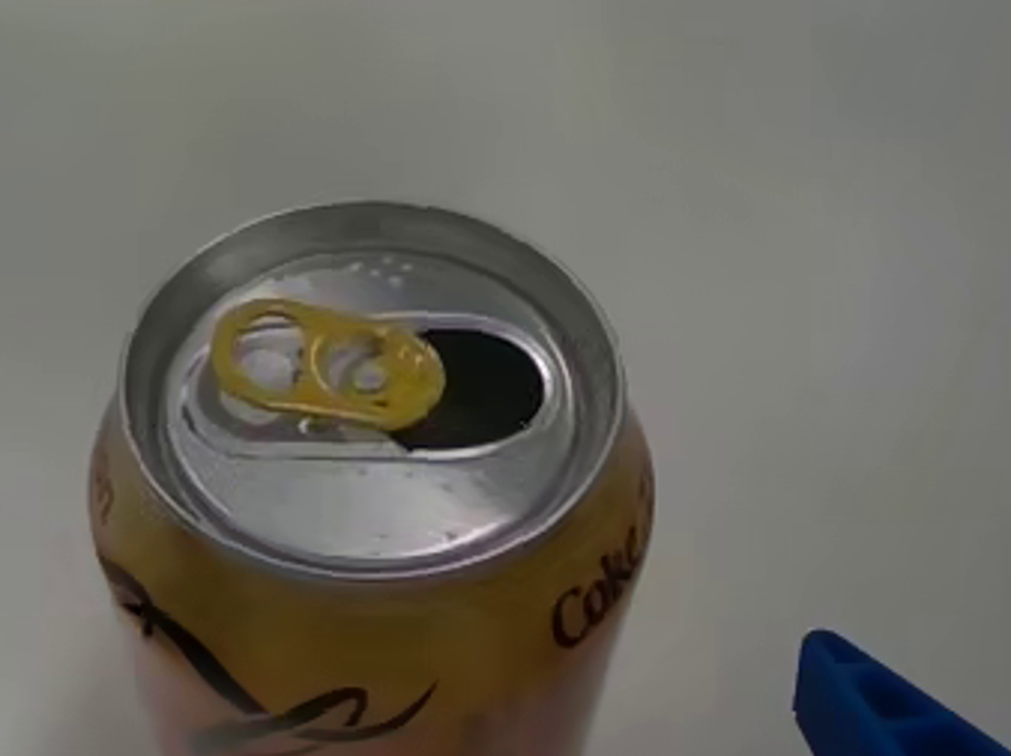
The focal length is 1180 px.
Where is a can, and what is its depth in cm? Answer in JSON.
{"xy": [378, 551], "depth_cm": 11.7}
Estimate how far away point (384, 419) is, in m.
0.127
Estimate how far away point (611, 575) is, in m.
0.128
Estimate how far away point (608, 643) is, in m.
0.139
